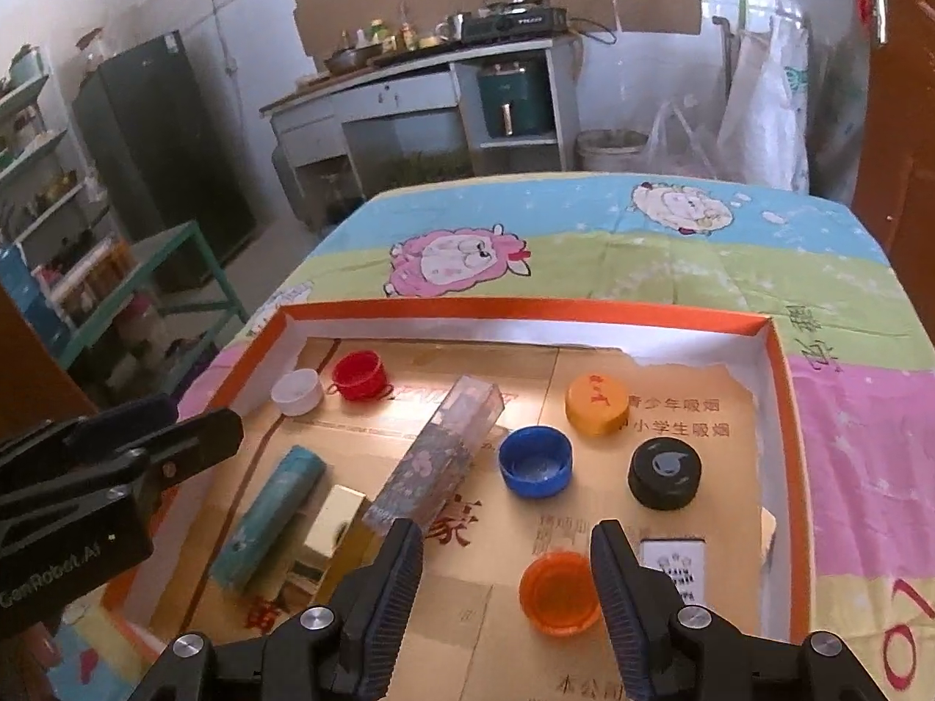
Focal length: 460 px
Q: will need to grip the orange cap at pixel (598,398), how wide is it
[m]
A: 0.028 m
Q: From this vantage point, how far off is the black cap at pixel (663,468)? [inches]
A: 6.6 in
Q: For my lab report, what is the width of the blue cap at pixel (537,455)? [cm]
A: 3.0 cm
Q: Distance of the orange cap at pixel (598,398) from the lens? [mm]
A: 201 mm
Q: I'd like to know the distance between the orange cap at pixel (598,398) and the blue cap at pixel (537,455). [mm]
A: 38 mm
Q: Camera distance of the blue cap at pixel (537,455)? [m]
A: 0.192 m
